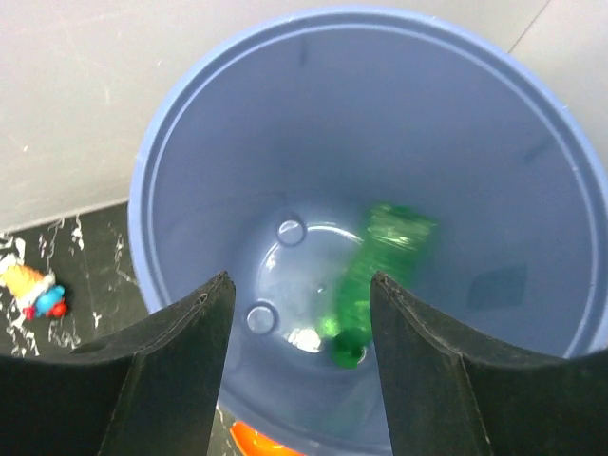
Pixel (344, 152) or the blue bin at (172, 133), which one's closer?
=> blue bin at (172, 133)
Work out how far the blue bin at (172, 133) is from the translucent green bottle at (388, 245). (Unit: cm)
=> 23.2
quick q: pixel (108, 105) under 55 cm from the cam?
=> Yep.
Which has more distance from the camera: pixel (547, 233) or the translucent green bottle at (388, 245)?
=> translucent green bottle at (388, 245)
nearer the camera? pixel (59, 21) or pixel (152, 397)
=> pixel (152, 397)
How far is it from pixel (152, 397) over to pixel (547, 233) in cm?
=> 24.1
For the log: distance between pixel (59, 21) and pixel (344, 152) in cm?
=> 23.1
